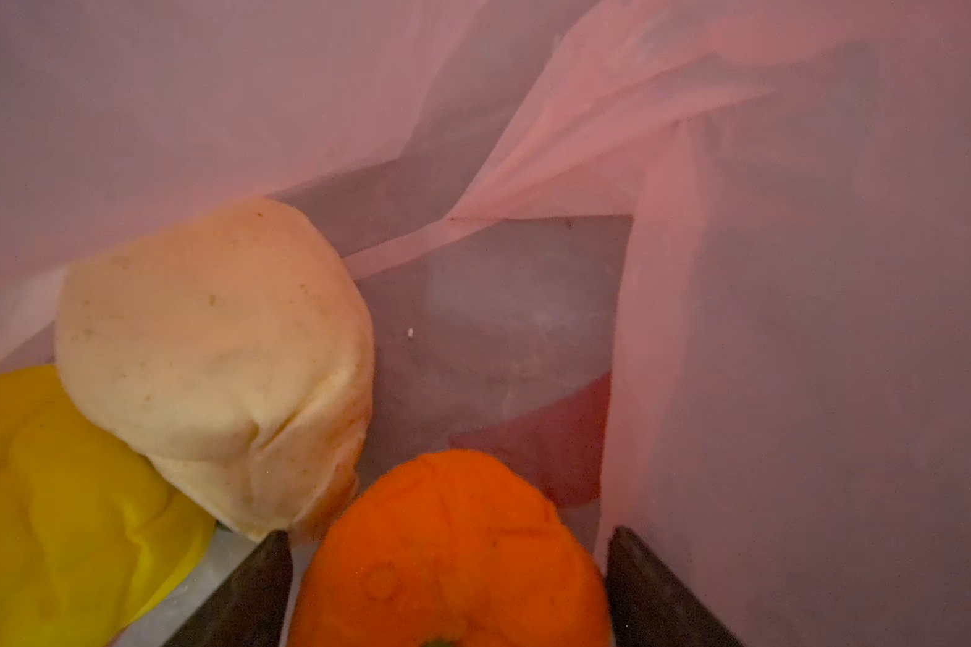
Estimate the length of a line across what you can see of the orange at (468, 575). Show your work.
Real size ≈ 5.8 cm
Endpoints: (305, 575), (601, 575)
Size in the image = 601 − 305 = 296 px
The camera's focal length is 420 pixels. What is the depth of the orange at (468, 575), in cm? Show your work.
Depth = focal length × real size ÷ size in the image = 420 × 5.8 ÷ 296 = 8.2 cm
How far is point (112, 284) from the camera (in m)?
0.088
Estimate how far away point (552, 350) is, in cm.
13.2
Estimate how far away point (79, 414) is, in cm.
9.3
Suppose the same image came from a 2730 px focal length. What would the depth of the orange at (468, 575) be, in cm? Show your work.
Depth = focal length × real size ÷ size in the image = 2730 × 5.8 ÷ 296 = 53.5 cm
